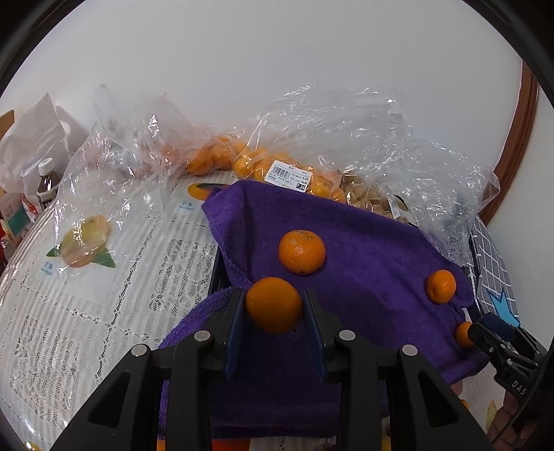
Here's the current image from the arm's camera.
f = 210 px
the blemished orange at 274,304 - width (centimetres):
3.1
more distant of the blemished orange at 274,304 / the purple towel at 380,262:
purple towel
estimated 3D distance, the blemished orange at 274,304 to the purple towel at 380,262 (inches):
7.1
